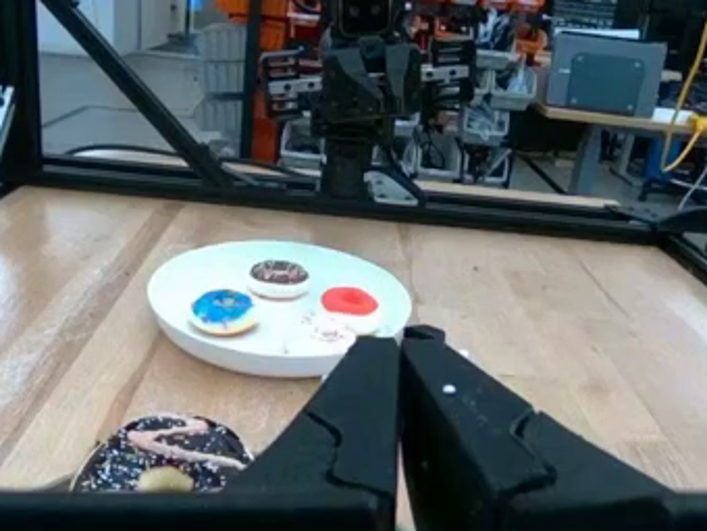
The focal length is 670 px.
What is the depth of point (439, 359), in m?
0.092
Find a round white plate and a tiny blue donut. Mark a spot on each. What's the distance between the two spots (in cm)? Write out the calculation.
Round white plate: pixel (265, 350), depth ≈ 43.6 cm
Tiny blue donut: pixel (223, 307), depth ≈ 46.6 cm
Offset in the image plane ≈ 4.0 cm
Depth offset = 46.6 - 43.6 = 3.0 cm
Straight-line distance = √(offset in the image plane² + depth offset²) = √(4.0² + 3.0²) = 5.0 cm
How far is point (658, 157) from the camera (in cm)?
337.1
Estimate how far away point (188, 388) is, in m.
0.408
